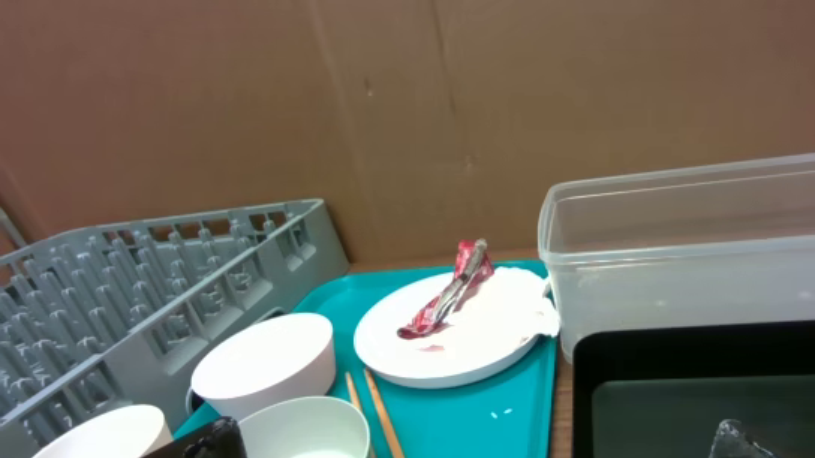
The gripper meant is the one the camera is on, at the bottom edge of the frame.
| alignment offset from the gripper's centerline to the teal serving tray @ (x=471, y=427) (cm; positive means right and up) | (-0.4, -18.6) |
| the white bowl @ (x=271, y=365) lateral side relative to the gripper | left |
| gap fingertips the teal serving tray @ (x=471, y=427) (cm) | 27.8 |
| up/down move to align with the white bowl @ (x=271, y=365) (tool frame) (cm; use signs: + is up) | -19.5 |
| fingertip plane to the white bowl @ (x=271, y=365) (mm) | 293 |
